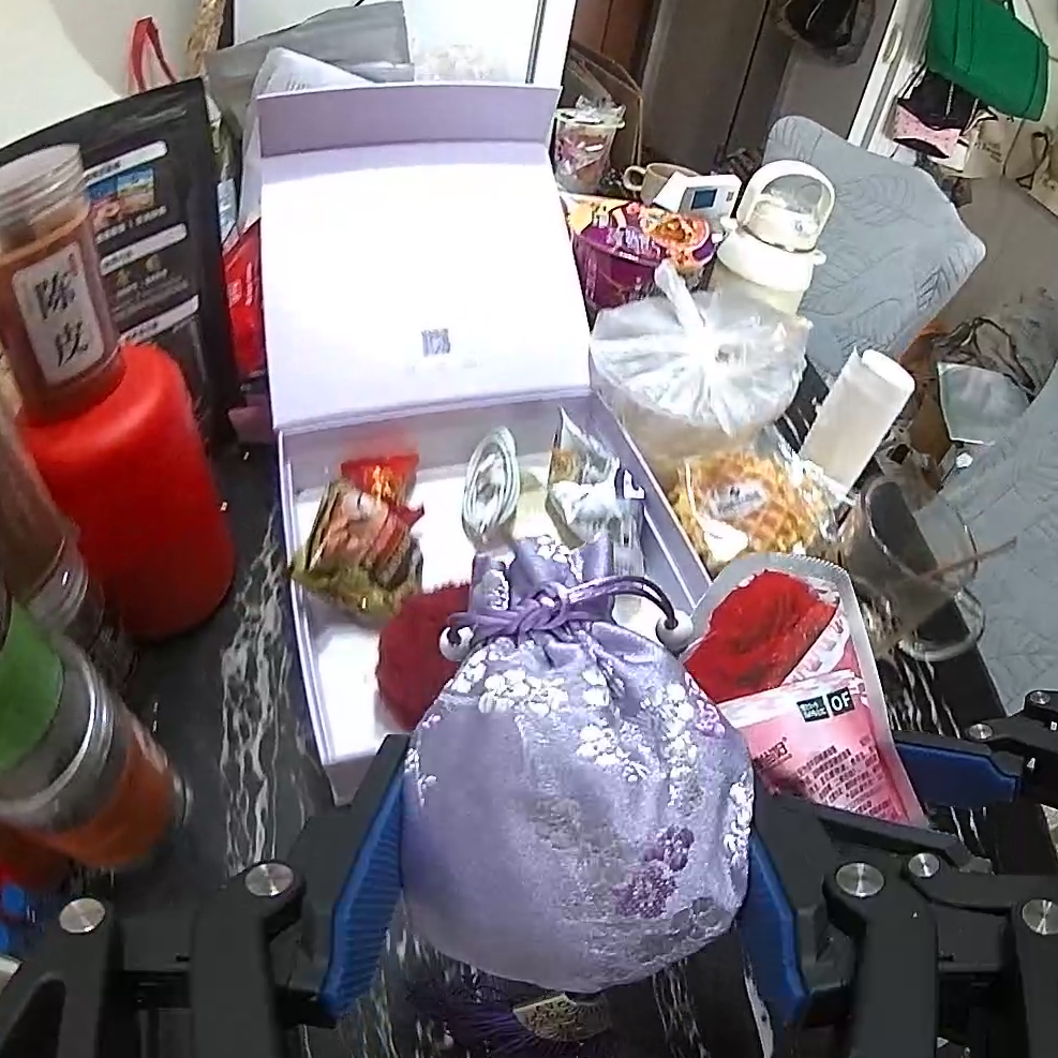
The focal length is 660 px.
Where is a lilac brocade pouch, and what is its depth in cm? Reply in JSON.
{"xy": [581, 800], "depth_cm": 8.7}
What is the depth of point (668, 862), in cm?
8.5
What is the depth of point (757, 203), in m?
0.527
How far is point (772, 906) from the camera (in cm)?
7.5
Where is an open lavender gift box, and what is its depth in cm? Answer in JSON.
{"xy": [452, 457], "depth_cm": 45.0}
